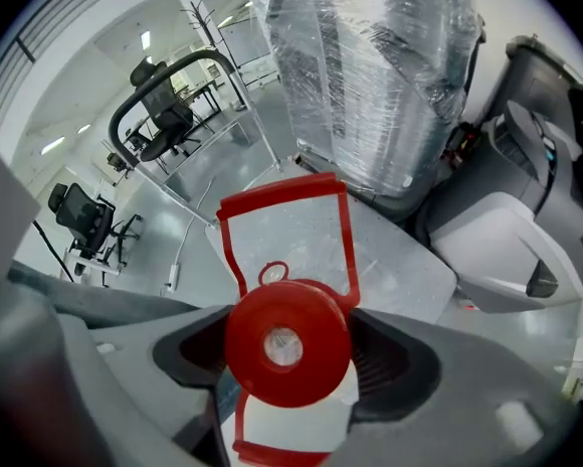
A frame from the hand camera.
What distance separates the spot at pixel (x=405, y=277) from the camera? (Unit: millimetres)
Roughly 468 mm.

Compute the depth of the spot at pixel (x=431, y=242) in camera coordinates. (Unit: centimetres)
Roughly 47.9 cm.

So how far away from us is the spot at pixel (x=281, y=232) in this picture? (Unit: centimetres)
About 65.5 cm from the camera.

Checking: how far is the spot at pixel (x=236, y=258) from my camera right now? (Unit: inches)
25.8 in.

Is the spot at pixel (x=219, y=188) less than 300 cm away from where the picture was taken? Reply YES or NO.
YES

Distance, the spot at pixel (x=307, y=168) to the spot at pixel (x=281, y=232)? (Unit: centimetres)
They're about 39.3 cm apart.

